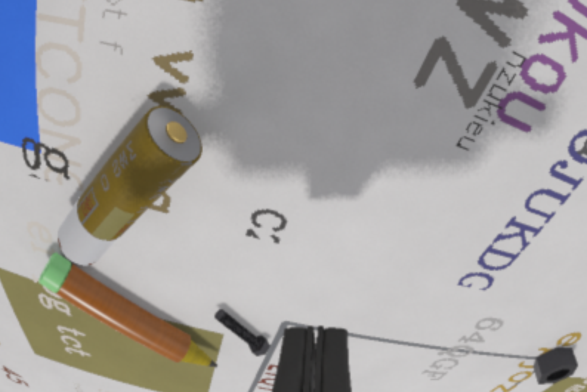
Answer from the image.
Q: Left or right: where is the bolt relative to the jaws?
A: Left!
Q: Left or right of the claw is the battery @ [129, 184]?
A: Looks like left.
Q: Checking alignment with the marker: does the arm go left or right?
A: Left, that's it.
Q: Left/right offset of the nut with respect to the end effector?
A: Approximately 13.7 cm to the right.
Q: what depth is the nut at
A: It's roughly 22.1 cm from the lens.
